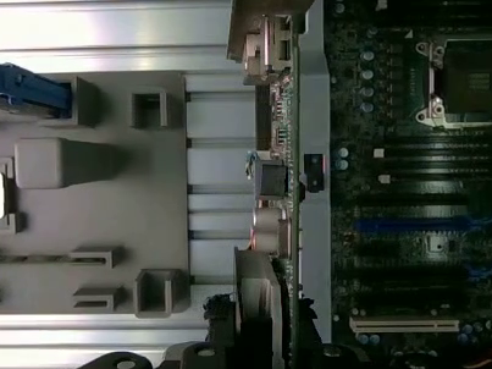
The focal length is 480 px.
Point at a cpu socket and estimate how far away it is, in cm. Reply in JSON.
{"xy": [476, 86], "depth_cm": 38.5}
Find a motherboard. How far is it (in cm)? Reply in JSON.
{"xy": [476, 149], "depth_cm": 38.8}
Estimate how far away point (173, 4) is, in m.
0.407
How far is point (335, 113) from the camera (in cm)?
39.0
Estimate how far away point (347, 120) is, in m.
0.390
